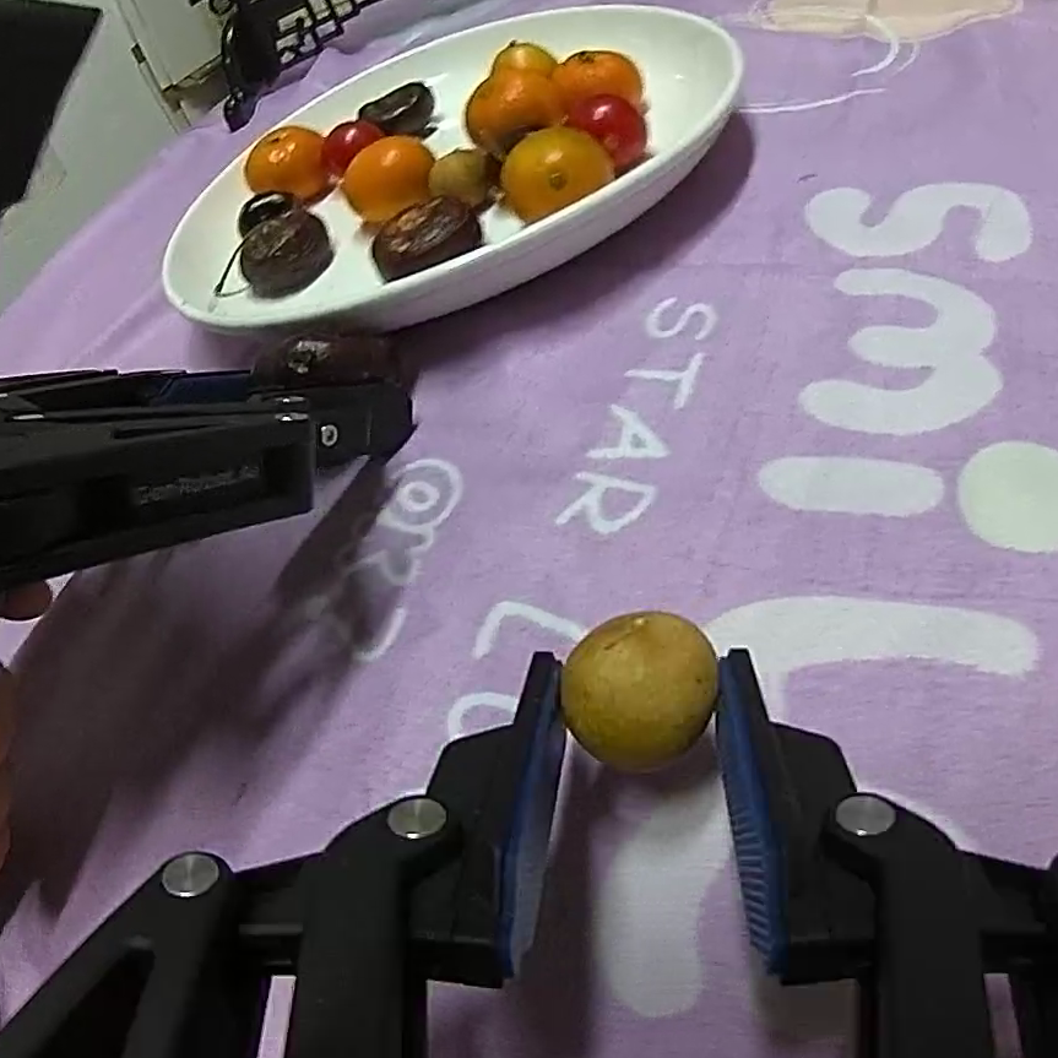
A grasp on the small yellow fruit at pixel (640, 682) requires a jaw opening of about 2.3 cm.
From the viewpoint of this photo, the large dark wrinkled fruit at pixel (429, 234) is 22.6 cm away.
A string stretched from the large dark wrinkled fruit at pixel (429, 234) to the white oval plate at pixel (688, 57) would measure 14.9 cm.
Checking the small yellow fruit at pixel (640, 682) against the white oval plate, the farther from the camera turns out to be the white oval plate.
